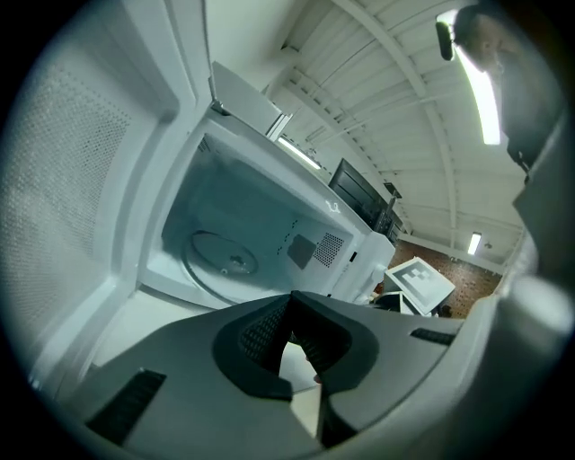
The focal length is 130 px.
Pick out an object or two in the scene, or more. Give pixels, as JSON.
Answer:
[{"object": "round glass turntable plate", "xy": [220, 261]}]

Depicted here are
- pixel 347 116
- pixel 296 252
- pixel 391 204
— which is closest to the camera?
pixel 296 252

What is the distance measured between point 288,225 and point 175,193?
0.35 m

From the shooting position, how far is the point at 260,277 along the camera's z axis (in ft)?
0.95

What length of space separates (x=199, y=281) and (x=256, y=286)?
0.11 m

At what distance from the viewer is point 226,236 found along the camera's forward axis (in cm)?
37.1

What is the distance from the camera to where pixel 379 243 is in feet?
0.78

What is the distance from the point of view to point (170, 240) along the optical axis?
0.19 metres

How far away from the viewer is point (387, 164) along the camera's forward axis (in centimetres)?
221.0

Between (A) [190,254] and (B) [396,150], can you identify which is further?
(B) [396,150]

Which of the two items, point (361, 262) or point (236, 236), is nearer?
point (361, 262)

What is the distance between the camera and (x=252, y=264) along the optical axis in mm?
327

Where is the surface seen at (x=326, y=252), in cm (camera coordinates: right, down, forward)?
(8.2, 5.0, 28.5)

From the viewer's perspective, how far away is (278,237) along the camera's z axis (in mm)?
445

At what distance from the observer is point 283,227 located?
44.4cm

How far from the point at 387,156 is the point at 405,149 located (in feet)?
1.38

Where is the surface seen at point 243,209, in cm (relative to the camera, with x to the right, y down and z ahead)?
(-13.0, -5.7, 37.6)
